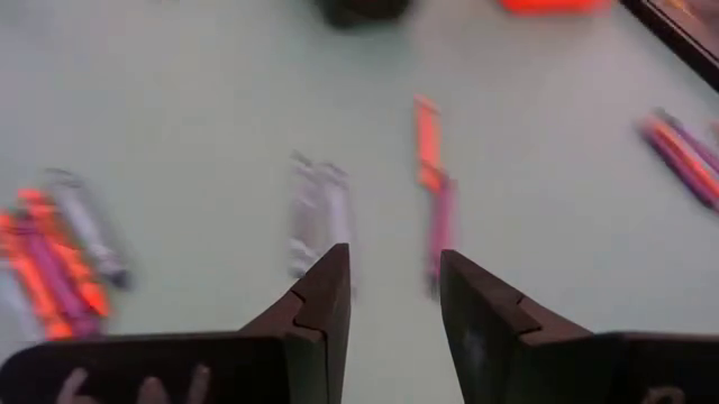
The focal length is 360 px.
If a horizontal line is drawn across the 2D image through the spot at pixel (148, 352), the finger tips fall above it.
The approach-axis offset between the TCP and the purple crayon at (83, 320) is 0.042 m.
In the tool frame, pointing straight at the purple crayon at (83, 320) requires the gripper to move down.
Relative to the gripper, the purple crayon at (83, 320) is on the left.
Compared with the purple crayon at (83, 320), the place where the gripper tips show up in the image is higher.
